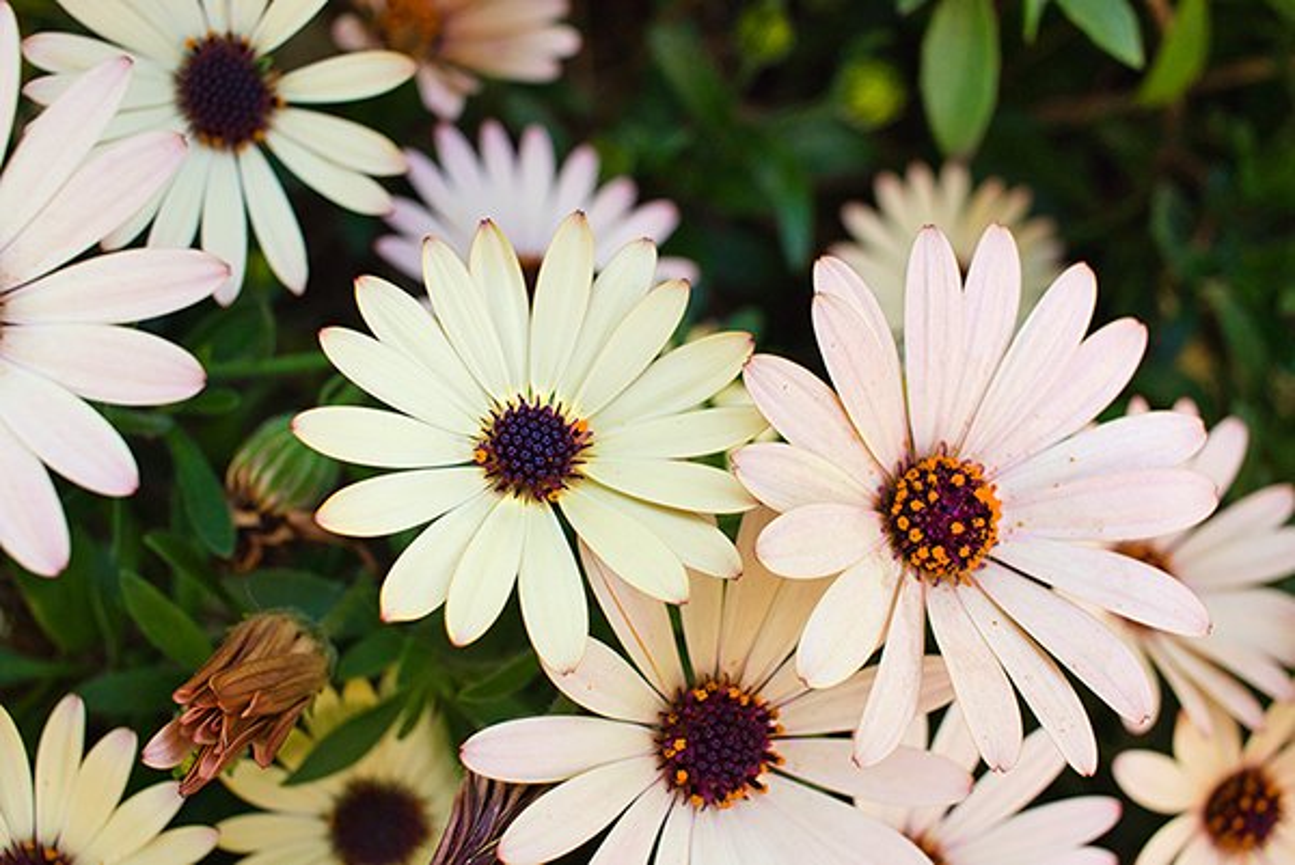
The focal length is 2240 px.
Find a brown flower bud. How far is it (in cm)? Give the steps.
Location: (242, 699)
Opposite edges: (154, 766), (309, 633)
Apparent size = sqrt((309 - 154)^2 + (766 - 633)^2) = 204 px
Actual size: about 2.4 cm
Distance from the camera = focal length * actual size / apparent size = 2240 * 2.4 / 204 = 26.4 cm
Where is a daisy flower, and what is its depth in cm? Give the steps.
Location: (972, 499)
Opposite edges: (916, 244), (1084, 771)
Apparent size = sqrt((1084 - 916)^2 + (771 - 244)^2) = 553 px
Actual size: about 6.7 cm
Distance from the camera = focal length * actual size / apparent size = 2240 * 6.7 / 553 = 27.1 cm
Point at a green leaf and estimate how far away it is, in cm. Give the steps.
Location: (201, 495)
Opposite edges: (175, 428), (227, 557)
Apparent size = sqrt((227 - 175)^2 + (557 - 428)^2) = 139 px
Actual size: about 1.8 cm
Distance from the camera = focal length * actual size / apparent size = 2240 * 1.8 / 139 = 29.0 cm
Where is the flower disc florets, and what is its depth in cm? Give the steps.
Location: (717, 743)
Opposite edges: (696, 805), (737, 687)
Apparent size = sqrt((737 - 696)^2 + (805 - 687)^2) = 125 px
Actual size: about 1.5 cm
Distance from the camera = focal length * actual size / apparent size = 2240 * 1.5 / 125 = 26.9 cm
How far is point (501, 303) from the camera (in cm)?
27.4
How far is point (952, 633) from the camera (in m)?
0.27
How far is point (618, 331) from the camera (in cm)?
27.2
